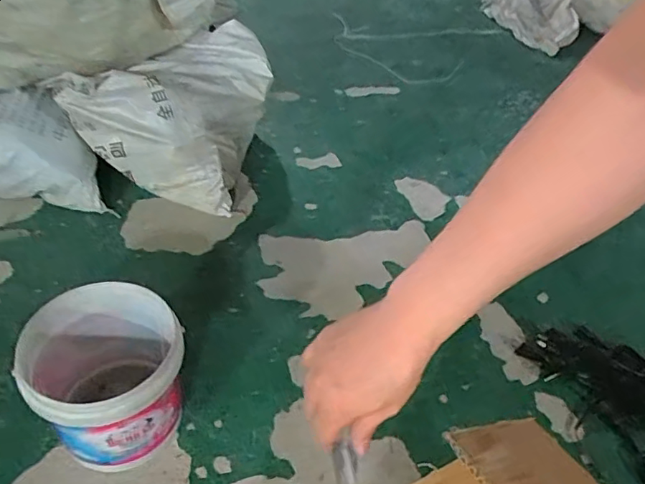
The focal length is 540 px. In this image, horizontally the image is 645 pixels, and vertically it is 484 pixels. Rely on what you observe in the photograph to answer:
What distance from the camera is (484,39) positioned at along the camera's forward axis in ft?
6.551

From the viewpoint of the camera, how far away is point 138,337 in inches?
33.69

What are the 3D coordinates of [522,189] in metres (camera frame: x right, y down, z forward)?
(0.118, -0.031, 0.320)

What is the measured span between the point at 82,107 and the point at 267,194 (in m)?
0.433

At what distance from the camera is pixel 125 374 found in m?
0.895

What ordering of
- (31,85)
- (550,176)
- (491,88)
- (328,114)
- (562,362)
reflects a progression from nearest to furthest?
(550,176), (562,362), (31,85), (328,114), (491,88)

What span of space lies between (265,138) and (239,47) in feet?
0.752

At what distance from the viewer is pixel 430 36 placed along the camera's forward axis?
2.009 m

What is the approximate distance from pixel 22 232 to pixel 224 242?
407 mm

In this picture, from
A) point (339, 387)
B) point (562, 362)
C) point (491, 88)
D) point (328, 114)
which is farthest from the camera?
point (491, 88)

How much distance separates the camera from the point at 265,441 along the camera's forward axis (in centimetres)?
84.0

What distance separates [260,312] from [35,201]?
557 mm

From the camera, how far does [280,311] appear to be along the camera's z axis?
1031 millimetres

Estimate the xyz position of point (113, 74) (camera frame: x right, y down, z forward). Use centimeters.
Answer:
(-42.3, -34.0, 109.6)

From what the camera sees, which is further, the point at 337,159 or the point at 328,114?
the point at 328,114

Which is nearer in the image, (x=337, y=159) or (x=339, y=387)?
(x=339, y=387)

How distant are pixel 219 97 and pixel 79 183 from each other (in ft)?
1.169

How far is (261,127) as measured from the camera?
4.612ft

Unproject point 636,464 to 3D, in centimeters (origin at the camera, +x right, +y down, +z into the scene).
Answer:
(49.2, 35.0, 85.6)

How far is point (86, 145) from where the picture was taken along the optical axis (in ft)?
3.753

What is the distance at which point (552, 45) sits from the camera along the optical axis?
1963mm

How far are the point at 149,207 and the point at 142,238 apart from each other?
0.318 feet

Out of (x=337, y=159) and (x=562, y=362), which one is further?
(x=337, y=159)
